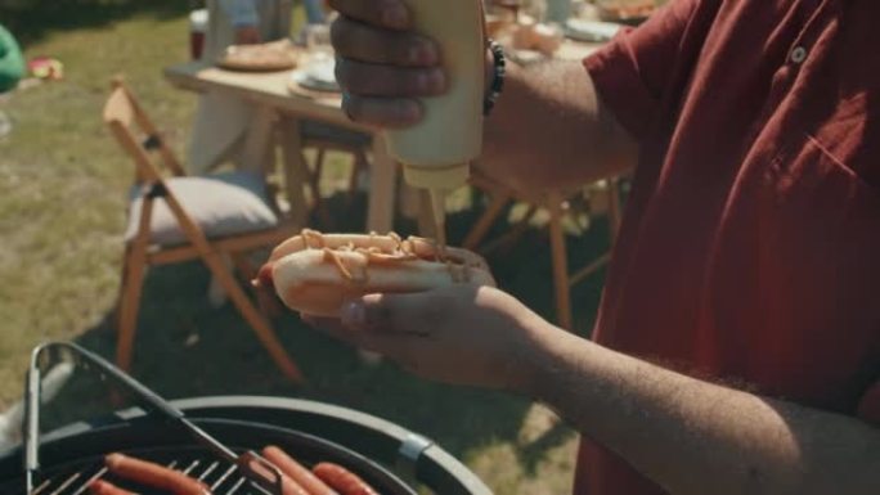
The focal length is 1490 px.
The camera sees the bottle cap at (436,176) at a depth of 97.4 cm.
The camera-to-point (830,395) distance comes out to 93.3 cm.
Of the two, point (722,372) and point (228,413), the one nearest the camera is point (722,372).
